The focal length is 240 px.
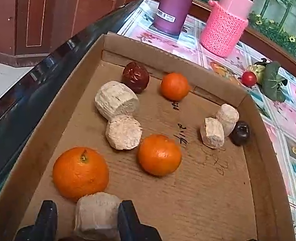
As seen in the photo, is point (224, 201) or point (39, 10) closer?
point (224, 201)

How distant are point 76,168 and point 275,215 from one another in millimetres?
177

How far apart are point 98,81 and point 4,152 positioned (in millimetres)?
129

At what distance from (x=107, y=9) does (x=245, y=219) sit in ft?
4.406

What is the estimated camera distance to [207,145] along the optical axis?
0.765 ft

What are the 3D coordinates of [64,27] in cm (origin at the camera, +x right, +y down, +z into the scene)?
(-50.4, -61.1, 136.0)

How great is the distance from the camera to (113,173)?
0.170m

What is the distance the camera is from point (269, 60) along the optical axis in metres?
0.620

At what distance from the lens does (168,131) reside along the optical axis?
229 millimetres

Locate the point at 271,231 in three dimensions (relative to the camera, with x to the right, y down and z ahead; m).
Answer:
(0.117, 0.091, 0.173)

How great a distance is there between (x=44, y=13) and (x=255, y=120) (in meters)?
1.414

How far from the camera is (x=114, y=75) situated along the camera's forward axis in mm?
269

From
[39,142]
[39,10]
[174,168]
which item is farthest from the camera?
[39,10]

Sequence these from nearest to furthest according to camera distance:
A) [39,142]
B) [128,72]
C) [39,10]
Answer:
[39,142] → [128,72] → [39,10]

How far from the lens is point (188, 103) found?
0.281m

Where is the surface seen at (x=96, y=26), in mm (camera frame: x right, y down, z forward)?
(-80, -162, 375)

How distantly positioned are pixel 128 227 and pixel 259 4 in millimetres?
1531

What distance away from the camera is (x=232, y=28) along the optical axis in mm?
440

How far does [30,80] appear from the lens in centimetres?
22.5

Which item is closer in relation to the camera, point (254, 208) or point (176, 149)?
point (176, 149)

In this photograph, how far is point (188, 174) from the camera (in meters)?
0.199

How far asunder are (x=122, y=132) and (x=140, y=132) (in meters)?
0.014

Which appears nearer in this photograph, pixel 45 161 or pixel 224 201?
pixel 45 161
